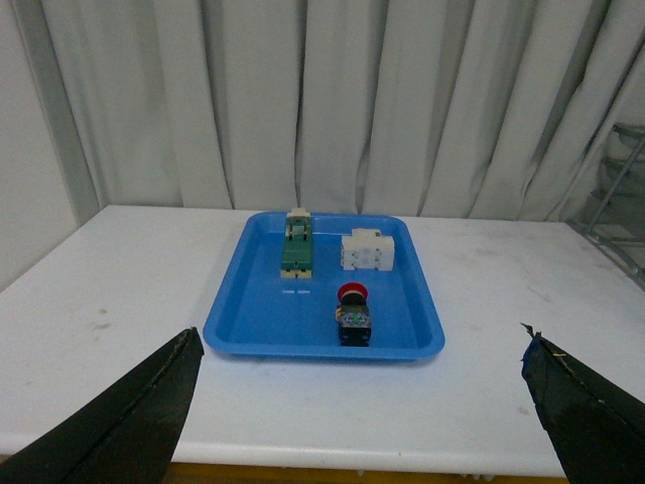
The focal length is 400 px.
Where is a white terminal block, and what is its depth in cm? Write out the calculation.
Position in the image: (368, 249)
Edge pixels: (342, 249), (393, 250)
Size in pixels = √((393 − 342)² + (250 − 249)²) = 51 px
Physical size ≈ 7.3 cm
Depth = focal length × physical size / size in pixels = 400 × 7.3 / 51 = 57.3 cm
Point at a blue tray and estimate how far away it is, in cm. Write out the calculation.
Position in the image: (265, 315)
Edge pixels: (221, 282), (429, 289)
Size in pixels = √((429 − 221)² + (289 − 282)²) = 208 px
Physical size ≈ 26.0 cm
Depth = focal length × physical size / size in pixels = 400 × 26.0 / 208 = 50.0 cm
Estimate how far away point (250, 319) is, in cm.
49.6
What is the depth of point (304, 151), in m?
0.676
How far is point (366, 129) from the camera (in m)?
0.655
